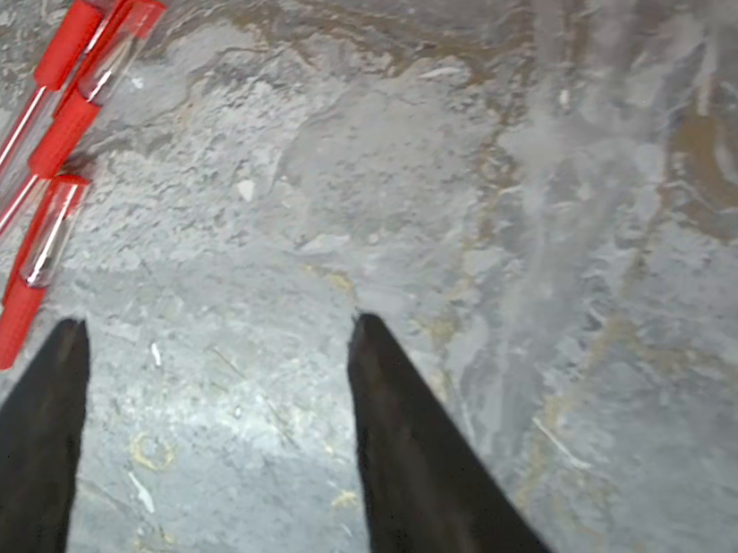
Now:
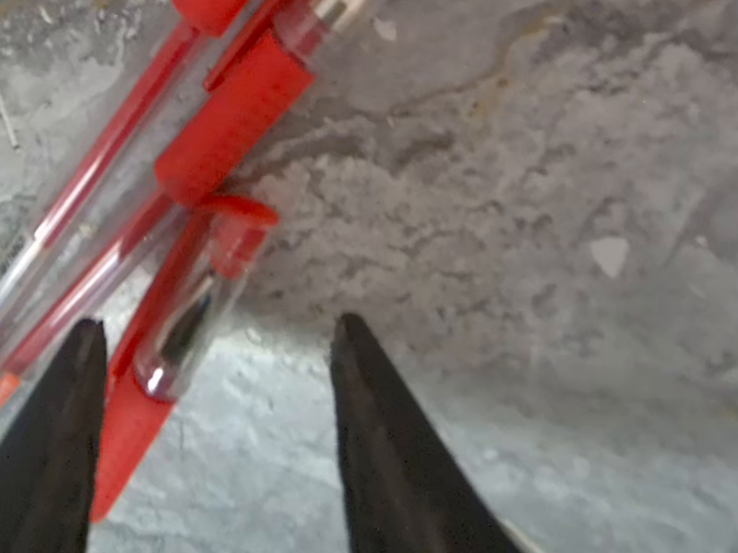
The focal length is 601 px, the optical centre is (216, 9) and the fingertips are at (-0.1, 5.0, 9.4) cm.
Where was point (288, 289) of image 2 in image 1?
[101, 226]
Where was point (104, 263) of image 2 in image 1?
[5, 218]
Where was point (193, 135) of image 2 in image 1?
[46, 143]
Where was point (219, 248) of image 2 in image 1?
[62, 202]
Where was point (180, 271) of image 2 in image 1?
[43, 216]
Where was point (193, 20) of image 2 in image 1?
[44, 83]
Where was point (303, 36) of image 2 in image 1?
[90, 87]
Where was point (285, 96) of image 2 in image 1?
[88, 118]
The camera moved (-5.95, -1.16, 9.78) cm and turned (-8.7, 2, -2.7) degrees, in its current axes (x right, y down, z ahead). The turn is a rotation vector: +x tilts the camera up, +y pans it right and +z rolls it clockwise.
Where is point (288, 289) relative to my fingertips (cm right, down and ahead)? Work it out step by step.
Same point in image 1: (101, 226)
Lens distortion: small
Corrected for the turn = (101, 226) rotated by (8.7, -2, 2.7) degrees = (77, 123)
Parallax in x = 77 − 288 = -211 px
Pixels from centre = 77 − 216 = -139 px
Depth = (focal length × move right − pixels from centre × move ahead) ÷ parallax = (601 × (-5.95) − (-139) × 9.78) ÷ (-211) = (-3575.95 − (-1359.42)) ÷ (-211) = -2216.53 ÷ (-211) = 10.5 cm
Right of the camera ≈ 1.3 cm
Down from the camera ≈ 4.6 cm
From the fingertips = (right, down, depth) − fingertips = (1.3, 4.6, 10.5) − (-0.1, 5.0, 9.4) = (1.4, -0.4, 1.1) cm
Would closing now pinch that exact spot? maybe
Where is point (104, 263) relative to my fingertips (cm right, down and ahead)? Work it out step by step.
Same point in image 1: (5, 218)
Lens distortion: small
Corrected for the turn = (5, 218) rotated by (8.7, -2, 2.7) degrees = (-17, 112)
Parallax in y = 112 − 263 = -151 px
Pixels from centre = 112 − 9 = 103 px
Depth = (focal length × move down − pixels from centre × move ahead) ÷ parallax = (601 × (-1.16) − 103 × 9.78) ÷ (-151) = (-697.16 − 1007.34) ÷ (-151) = -1704.5 ÷ (-151) = 11.3 cm
Right of the camera ≈ -2.1 cm
Down from the camera ≈ 4.5 cm
From the fingertips = (right, down, depth) − fingertips = (-2.1, 4.5, 11.3) − (-0.1, 5.0, 9.4) = (-2.0, -0.5, 1.9) cm
Would closing now pinch that exact spot? no
